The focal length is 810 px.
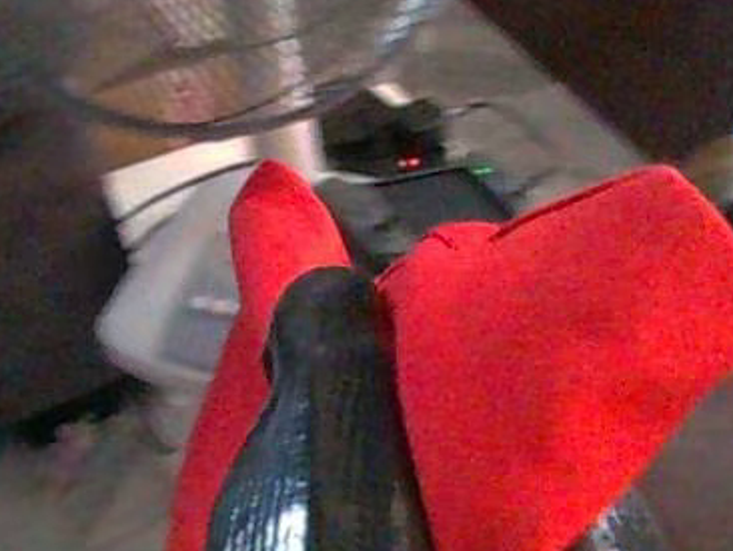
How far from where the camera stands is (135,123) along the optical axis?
460 millimetres

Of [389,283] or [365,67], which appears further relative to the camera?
[365,67]

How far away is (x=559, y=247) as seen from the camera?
6.7 centimetres

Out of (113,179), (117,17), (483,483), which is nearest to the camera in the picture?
(483,483)

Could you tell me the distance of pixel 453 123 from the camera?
0.765m

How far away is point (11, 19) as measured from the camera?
16.45 inches

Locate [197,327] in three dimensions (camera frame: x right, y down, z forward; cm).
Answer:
(-12.9, 3.9, 60.1)

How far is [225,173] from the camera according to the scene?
74.8 cm

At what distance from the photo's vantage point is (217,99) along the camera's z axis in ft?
1.451

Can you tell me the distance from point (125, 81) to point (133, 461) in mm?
627

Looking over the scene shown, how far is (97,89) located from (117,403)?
24.75 inches

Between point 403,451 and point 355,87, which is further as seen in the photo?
point 355,87

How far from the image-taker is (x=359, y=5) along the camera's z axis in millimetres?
389

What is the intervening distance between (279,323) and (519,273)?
22 millimetres

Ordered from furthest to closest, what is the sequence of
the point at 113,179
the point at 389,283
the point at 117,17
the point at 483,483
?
1. the point at 113,179
2. the point at 117,17
3. the point at 389,283
4. the point at 483,483

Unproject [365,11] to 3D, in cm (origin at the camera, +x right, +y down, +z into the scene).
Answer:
(-0.1, -12.7, 38.9)

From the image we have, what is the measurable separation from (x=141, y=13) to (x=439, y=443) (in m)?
0.379

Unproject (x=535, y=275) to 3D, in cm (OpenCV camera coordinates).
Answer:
(1.3, 0.0, 6.6)

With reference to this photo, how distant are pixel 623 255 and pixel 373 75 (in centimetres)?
36.6

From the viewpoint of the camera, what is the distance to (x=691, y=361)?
0.203 ft

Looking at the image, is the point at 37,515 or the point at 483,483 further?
the point at 37,515

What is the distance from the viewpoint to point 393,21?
39.1cm

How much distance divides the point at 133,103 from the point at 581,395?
0.434m
